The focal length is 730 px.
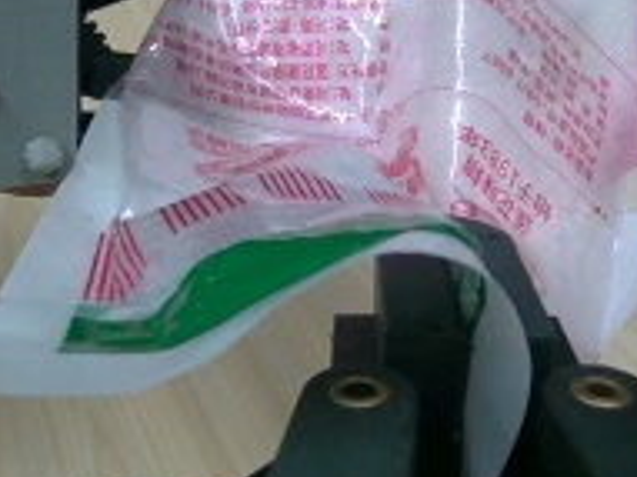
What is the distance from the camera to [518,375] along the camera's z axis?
0.078 metres

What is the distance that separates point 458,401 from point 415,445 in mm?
18

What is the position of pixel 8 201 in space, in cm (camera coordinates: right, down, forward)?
(-15.8, -1.9, 38.4)

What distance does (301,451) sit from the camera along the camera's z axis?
2.60 inches

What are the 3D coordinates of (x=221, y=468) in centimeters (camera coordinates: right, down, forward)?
(-3.5, 8.4, 26.9)

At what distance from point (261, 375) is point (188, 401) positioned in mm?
30

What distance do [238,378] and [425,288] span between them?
0.690 feet

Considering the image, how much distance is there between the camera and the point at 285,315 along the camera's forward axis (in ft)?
1.024

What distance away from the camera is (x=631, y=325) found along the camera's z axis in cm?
28.5

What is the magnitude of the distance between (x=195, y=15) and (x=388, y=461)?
0.393ft

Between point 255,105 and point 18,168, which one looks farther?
point 255,105

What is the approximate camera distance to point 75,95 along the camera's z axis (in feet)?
0.401

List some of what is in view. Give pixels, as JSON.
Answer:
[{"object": "bag", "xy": [418, 81]}]

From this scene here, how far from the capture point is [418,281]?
9.8cm

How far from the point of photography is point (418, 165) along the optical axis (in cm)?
14.5

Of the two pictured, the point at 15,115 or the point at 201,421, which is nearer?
the point at 15,115

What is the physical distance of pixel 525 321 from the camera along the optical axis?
0.084 m
